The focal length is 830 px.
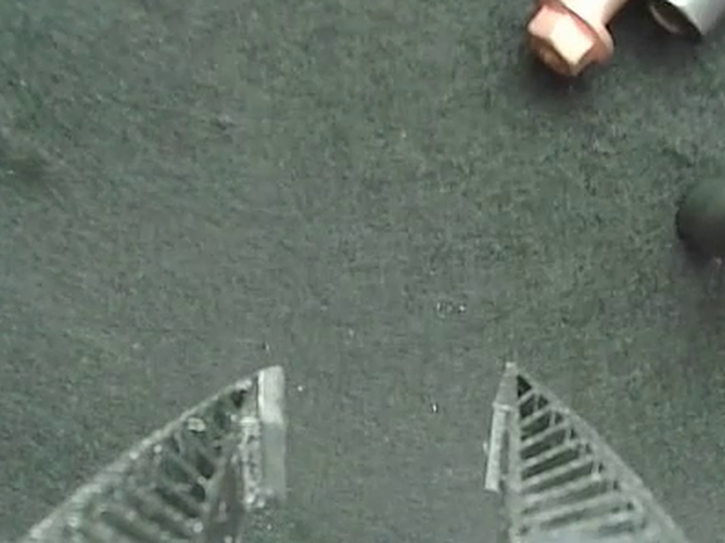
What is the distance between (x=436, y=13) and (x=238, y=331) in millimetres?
88

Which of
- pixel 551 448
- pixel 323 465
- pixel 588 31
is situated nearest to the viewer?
pixel 551 448

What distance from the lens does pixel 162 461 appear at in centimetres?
10.7

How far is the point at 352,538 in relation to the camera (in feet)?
0.705

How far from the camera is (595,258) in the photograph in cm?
20.3

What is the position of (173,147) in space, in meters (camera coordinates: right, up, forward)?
(-0.044, 0.029, 0.194)

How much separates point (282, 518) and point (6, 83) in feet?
0.409

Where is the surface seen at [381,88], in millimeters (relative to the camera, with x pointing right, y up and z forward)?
(4, 42, 193)

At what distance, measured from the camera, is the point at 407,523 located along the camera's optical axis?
8.44 inches

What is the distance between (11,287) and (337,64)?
0.094m

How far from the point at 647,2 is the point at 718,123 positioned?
0.033m

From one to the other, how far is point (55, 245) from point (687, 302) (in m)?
0.154

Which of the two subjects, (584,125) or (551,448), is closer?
(551,448)

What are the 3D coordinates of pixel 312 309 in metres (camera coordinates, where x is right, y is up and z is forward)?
(-0.012, -0.009, 0.203)

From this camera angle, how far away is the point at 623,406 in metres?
0.211

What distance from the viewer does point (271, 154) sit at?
195 mm

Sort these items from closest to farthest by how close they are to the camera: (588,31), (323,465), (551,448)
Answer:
(551,448)
(588,31)
(323,465)

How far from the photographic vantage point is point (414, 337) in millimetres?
205

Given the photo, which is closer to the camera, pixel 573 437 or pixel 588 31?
pixel 573 437

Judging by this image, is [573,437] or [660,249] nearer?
[573,437]

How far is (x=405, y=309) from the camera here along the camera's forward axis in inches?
8.02

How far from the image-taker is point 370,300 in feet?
0.666

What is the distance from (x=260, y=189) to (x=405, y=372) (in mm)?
57
